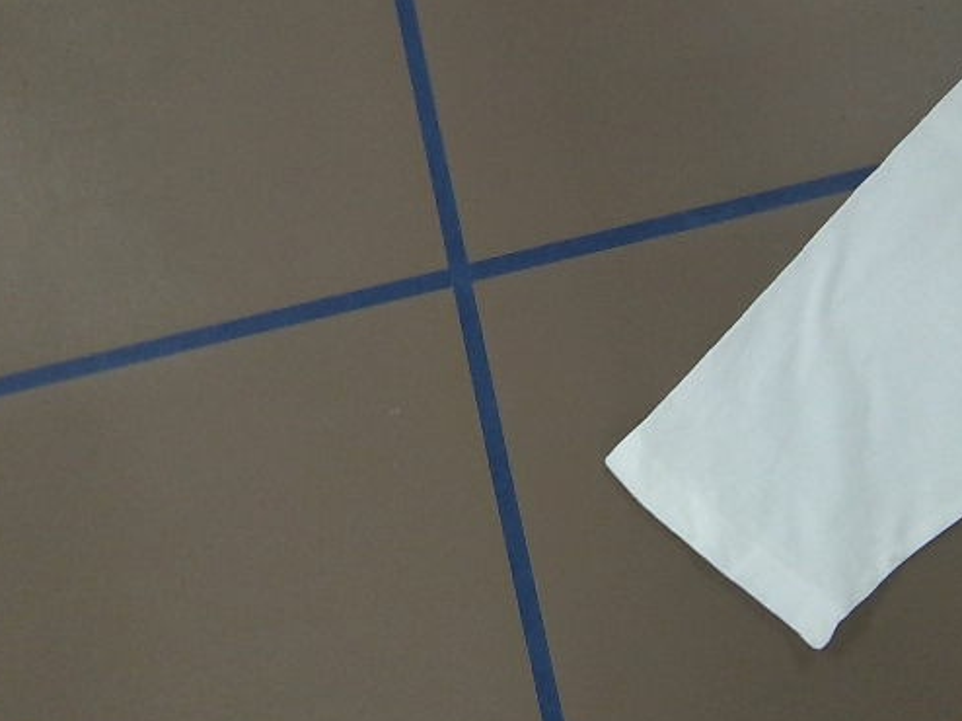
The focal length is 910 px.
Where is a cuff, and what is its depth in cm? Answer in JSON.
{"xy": [727, 554], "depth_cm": 43.2}
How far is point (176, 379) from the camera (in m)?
0.46
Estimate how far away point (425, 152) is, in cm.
47.2
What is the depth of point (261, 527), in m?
0.45
